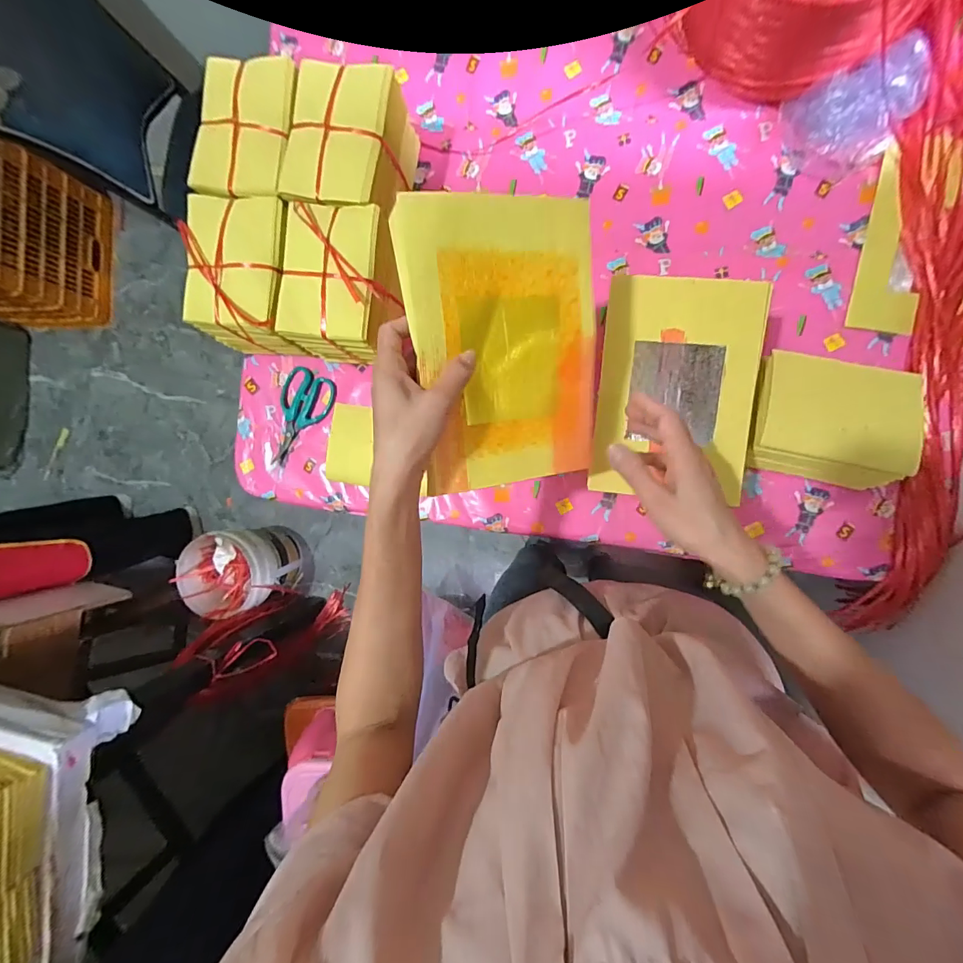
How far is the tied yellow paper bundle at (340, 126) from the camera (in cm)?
57.7
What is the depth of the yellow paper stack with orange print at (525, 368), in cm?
36.2
